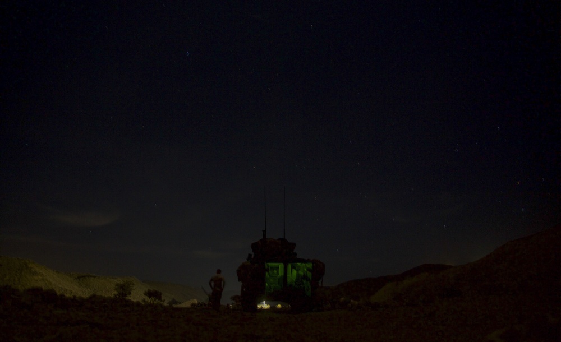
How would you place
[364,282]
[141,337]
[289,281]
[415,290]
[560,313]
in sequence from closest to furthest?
[141,337]
[560,313]
[289,281]
[415,290]
[364,282]

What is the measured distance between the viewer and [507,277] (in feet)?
69.2

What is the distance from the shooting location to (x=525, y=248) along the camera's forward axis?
26.3 m

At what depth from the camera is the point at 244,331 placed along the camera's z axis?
360 inches

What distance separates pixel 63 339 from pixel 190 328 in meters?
2.78

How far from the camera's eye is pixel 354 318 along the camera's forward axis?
42.7 ft

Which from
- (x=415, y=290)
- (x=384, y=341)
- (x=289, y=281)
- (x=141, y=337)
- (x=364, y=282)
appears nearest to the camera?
(x=141, y=337)

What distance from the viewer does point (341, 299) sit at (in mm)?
21438

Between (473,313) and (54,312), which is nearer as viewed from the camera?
(54,312)

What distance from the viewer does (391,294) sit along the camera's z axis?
33.1 m

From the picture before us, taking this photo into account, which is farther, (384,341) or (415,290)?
(415,290)

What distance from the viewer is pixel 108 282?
42.4 m

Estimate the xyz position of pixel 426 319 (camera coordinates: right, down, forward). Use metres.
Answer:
(4.63, 4.72, 11.78)

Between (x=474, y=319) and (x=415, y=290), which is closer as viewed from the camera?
(x=474, y=319)

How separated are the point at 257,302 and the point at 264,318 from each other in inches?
233

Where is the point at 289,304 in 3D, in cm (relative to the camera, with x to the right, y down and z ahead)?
(43, 661, 1836)

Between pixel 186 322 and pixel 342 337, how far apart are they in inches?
159

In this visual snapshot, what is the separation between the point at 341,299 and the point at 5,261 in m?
28.1

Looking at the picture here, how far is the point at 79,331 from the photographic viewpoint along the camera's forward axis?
7223 mm

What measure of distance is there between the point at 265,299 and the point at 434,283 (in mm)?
16886

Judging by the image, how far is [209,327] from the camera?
9.25 metres

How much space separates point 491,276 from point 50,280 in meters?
34.7

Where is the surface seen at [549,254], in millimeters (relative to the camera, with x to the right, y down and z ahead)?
(16202, 5018, 22391)
